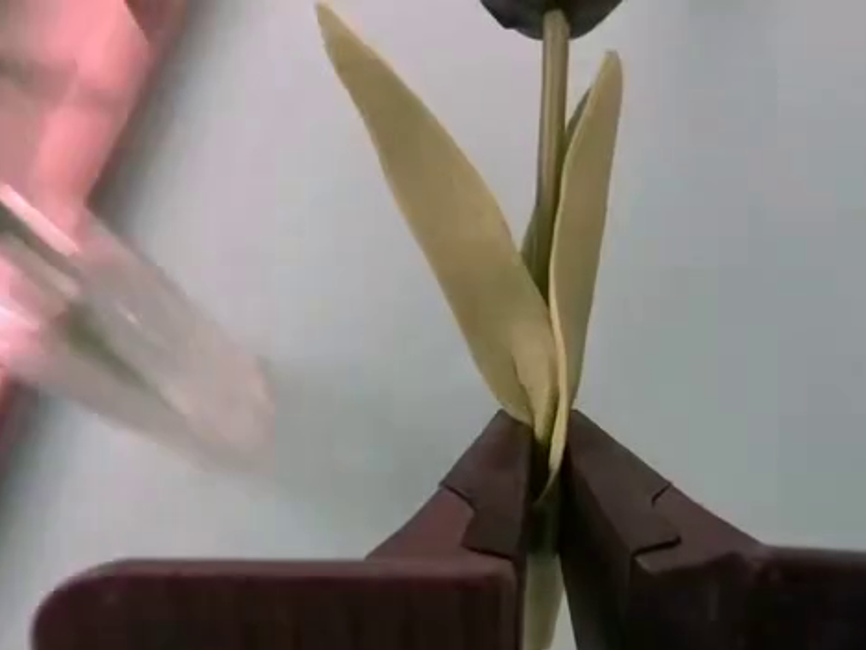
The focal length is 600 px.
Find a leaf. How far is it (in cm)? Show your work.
Location: (447, 202)
Edge pixels: (413, 231), (489, 194)
Apparent size = √((489 - 413)² + (231 - 194)²) = 85 px
Real size ≈ 1.4 cm
Depth = focal length × real size / apparent size = 600 × 1.4 / 85 = 9.9 cm
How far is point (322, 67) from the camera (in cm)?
33.7
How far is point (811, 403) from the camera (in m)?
0.26
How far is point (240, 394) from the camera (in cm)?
26.3
